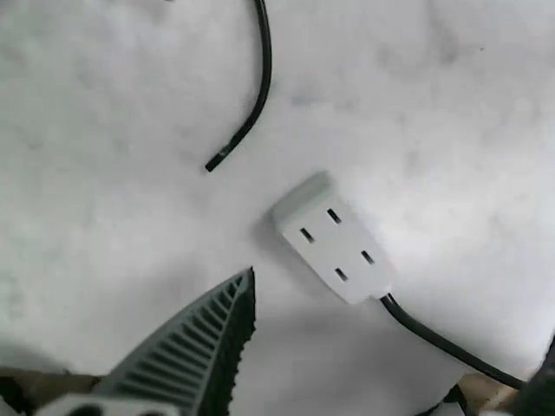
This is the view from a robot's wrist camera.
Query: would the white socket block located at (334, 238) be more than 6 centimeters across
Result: no
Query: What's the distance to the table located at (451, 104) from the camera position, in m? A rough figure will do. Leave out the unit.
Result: 0.14
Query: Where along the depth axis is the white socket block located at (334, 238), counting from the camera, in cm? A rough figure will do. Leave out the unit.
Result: 16
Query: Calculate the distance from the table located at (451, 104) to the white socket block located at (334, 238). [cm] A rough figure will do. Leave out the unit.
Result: 7
